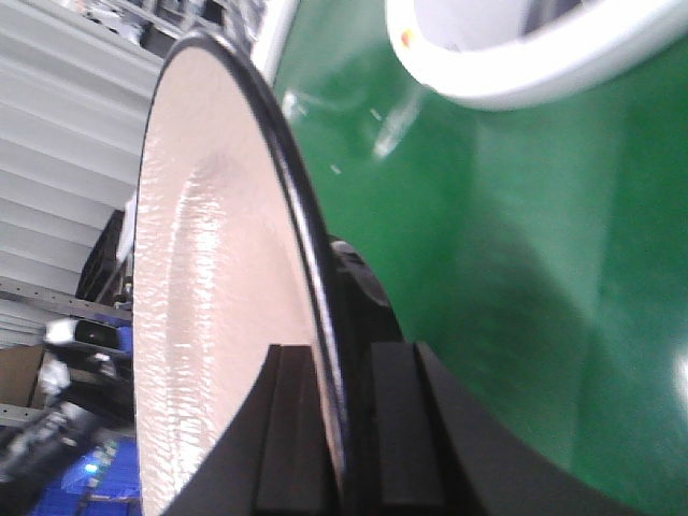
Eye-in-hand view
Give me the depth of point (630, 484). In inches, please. It's roughly 13.3 in from the lens.
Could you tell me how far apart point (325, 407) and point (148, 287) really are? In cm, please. That's roughly 18.6 cm.
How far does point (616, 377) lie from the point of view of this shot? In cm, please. Somewhere near 36.3 cm.
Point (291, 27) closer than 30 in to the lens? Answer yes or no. no
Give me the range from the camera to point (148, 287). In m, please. That's 0.262 m.
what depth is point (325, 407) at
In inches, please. 3.9 in, roughly.
